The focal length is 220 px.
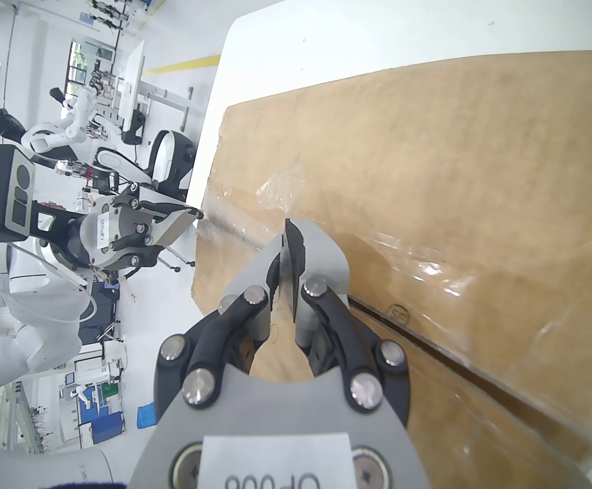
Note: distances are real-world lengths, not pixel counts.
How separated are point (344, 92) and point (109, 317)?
5471 millimetres

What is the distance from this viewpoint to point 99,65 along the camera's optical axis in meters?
4.545

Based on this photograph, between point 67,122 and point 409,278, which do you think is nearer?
point 409,278

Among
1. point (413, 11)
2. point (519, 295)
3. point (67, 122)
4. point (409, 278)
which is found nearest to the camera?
point (519, 295)

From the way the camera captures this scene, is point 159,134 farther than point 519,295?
Yes

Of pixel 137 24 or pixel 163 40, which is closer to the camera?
pixel 163 40

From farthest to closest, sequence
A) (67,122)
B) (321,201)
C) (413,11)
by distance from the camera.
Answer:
(67,122), (413,11), (321,201)

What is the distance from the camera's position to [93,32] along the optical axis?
431.4 cm

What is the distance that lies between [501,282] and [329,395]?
0.072m

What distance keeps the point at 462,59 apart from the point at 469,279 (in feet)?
0.289

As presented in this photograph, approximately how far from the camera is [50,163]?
1.565 m

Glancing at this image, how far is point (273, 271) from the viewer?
101mm

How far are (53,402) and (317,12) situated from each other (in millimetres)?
6492

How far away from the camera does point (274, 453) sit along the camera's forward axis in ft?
0.146

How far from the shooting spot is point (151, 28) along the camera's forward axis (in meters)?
3.796

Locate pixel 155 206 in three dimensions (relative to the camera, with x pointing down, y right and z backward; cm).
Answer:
(-2.7, -12.0, -19.9)

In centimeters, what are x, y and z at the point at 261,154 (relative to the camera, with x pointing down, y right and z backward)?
(-6.9, -2.2, -18.4)

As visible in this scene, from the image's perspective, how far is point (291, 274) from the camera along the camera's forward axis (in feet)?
0.377

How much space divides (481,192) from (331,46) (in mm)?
377

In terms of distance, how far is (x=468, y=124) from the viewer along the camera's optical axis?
0.081 m

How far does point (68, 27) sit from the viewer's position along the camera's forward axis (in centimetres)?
397.0

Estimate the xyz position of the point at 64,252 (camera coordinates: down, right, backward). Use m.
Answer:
(0.016, -0.234, -0.221)

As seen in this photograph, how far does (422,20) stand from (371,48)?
6.6cm
